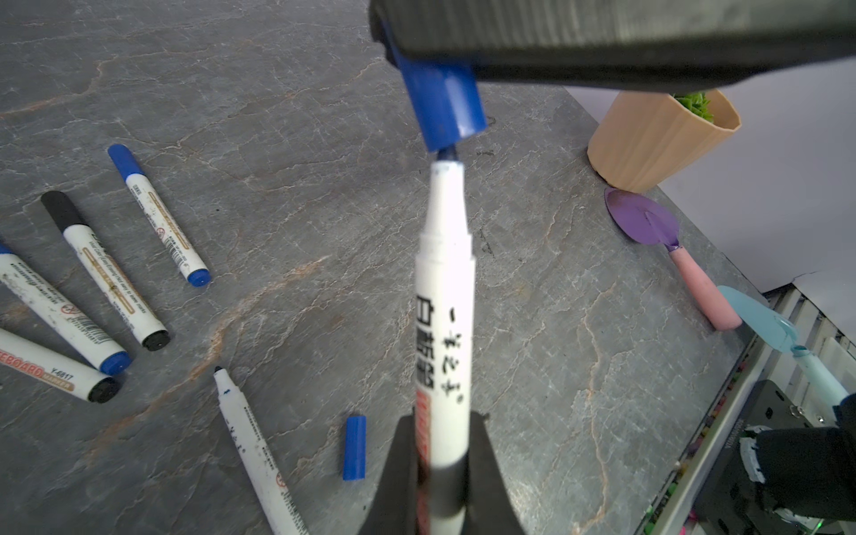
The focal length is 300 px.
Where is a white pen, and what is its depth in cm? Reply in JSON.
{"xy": [444, 259], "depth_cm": 6.4}
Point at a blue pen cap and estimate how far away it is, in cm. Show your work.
Position in the image: (441, 86)
Opposite edges: (409, 96), (472, 73)
Span in the image = sqrt((472 - 409)**2 + (96 - 73)**2) = 67 px
Physical span ~ 1.3 cm
Depth = focal length * physical span / span in the image = 300 * 1.3 / 67 = 5.8 cm
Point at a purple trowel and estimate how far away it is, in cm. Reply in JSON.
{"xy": [646, 221], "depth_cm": 38.4}
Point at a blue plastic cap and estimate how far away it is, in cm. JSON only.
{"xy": [355, 431], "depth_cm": 19.7}
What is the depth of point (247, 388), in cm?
20.2
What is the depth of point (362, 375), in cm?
22.5
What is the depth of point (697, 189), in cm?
47.5
